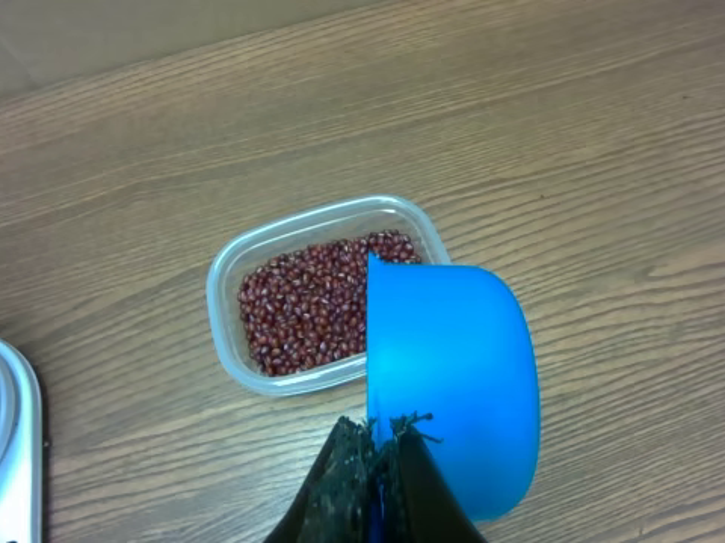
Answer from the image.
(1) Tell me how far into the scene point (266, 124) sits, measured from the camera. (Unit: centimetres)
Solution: About 47.1 centimetres.
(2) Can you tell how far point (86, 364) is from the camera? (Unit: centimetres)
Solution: 39.1 centimetres.
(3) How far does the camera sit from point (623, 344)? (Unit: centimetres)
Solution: About 36.1 centimetres.
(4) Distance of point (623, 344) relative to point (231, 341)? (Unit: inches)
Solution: I'd say 11.2 inches.
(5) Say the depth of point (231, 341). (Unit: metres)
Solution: Roughly 0.317 metres.
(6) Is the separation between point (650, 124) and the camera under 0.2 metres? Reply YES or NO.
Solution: NO
